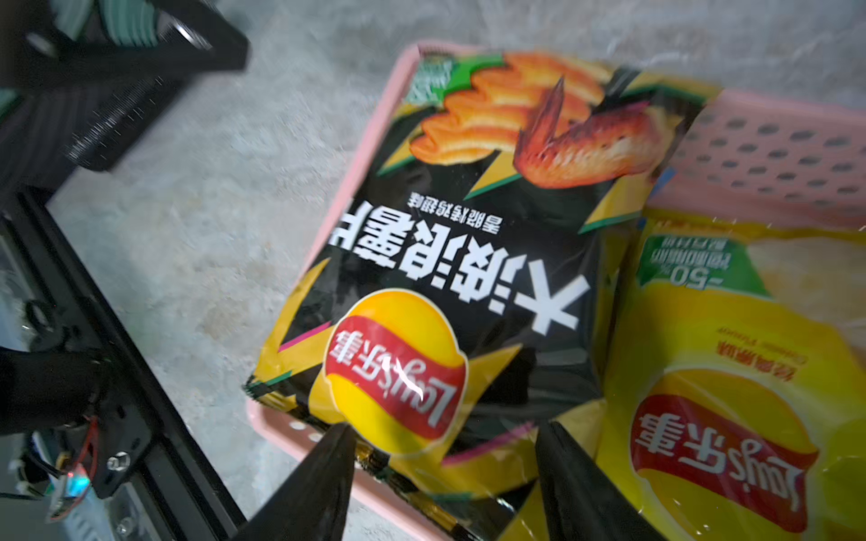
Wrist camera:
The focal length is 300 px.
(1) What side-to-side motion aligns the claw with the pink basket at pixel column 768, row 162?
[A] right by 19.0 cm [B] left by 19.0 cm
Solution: A
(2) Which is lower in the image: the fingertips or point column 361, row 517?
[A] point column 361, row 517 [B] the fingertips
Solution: A
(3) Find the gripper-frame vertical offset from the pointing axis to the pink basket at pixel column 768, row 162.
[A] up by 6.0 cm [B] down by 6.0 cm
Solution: A
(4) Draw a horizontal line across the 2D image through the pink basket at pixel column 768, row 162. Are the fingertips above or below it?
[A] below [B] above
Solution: A
